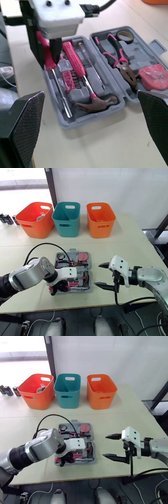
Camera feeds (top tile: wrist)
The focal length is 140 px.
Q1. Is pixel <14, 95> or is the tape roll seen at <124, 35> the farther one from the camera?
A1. pixel <14, 95>

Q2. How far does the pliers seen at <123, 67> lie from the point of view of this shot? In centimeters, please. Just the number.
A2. 28.9

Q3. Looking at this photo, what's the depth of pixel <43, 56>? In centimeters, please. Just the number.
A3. 22.3

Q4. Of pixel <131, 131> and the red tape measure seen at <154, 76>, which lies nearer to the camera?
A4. pixel <131, 131>

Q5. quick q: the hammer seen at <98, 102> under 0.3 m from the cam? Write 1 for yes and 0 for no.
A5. 1

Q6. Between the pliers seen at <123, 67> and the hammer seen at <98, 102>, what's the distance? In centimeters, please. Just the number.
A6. 10.3

